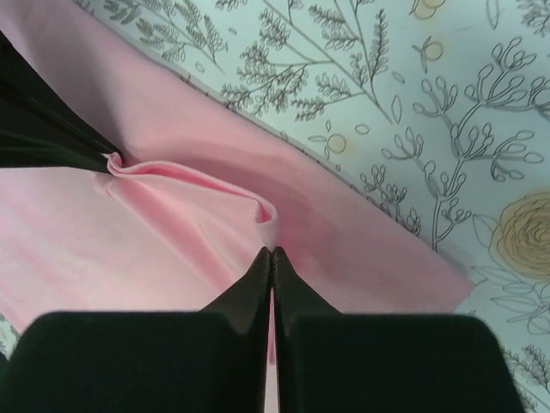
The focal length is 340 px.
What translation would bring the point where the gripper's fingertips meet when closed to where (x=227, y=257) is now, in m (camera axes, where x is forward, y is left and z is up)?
(0.053, 0.027, -0.009)

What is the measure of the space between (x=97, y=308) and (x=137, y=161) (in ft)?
0.50

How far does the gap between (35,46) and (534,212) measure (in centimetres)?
30.2

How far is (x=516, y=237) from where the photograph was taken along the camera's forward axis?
0.467 ft

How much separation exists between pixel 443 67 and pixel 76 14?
0.21 m

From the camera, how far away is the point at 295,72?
0.16 meters

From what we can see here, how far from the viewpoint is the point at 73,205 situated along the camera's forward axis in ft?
0.85

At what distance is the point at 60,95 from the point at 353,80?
0.20m

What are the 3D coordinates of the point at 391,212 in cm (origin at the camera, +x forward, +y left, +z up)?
(16.2, -5.6, -0.1)

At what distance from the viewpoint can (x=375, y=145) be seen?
15.6 cm

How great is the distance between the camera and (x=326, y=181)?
16.9 cm

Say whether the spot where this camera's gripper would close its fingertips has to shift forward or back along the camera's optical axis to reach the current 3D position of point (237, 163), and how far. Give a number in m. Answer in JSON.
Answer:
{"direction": "forward", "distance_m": 0.038}

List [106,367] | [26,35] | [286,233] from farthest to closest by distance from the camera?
[26,35] > [286,233] > [106,367]

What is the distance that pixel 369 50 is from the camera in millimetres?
145

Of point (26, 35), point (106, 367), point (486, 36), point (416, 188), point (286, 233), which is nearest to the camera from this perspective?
point (106, 367)

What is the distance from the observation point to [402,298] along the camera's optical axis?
0.17 meters

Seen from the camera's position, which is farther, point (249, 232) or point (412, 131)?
point (249, 232)

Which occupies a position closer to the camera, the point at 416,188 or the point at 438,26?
the point at 438,26

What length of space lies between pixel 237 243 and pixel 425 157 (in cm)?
10.8

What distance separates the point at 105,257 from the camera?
264 mm

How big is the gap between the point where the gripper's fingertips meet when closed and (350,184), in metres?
0.05

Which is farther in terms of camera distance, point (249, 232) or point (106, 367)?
point (249, 232)

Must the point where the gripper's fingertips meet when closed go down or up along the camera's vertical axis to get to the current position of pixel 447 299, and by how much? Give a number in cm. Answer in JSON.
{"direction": "down", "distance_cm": 2.4}

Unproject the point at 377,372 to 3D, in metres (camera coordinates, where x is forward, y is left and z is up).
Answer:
(0.030, -0.009, -0.014)

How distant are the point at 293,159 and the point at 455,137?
0.242 feet

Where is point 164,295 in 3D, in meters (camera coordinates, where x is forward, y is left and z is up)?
(0.246, 0.081, -0.062)

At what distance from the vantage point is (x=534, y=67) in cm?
12.4
